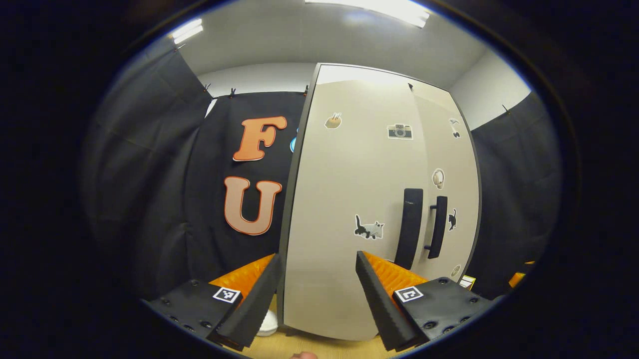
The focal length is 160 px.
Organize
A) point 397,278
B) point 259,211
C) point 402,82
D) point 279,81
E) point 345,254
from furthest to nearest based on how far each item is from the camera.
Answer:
point 279,81, point 259,211, point 402,82, point 345,254, point 397,278

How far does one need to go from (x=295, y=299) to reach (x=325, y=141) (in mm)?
432

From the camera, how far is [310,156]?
0.342 m

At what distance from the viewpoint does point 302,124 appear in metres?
0.363

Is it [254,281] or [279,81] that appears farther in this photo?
[279,81]

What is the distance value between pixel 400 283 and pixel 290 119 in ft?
3.143

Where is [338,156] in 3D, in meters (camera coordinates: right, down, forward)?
(0.042, -0.062, 0.336)

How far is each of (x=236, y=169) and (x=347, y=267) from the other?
2.481 ft

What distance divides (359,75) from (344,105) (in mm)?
207

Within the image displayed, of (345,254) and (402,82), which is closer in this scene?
(345,254)

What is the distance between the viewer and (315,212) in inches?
12.57

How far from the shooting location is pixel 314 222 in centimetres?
31.5

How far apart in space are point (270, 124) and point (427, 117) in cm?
79.7

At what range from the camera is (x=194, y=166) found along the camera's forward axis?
2.314 ft

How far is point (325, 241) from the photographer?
0.307 metres

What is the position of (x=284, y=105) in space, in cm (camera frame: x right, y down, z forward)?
(-21.5, -54.9, 89.5)

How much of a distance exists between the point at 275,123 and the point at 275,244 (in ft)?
2.463

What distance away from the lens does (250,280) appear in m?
0.086

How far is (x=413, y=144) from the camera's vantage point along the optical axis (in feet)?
1.077

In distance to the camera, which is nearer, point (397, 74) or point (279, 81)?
point (397, 74)

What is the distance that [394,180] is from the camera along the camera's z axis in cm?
31.5

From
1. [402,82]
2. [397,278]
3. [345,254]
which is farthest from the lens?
[402,82]

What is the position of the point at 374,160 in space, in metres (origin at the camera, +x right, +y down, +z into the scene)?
(0.121, -0.052, 0.328)
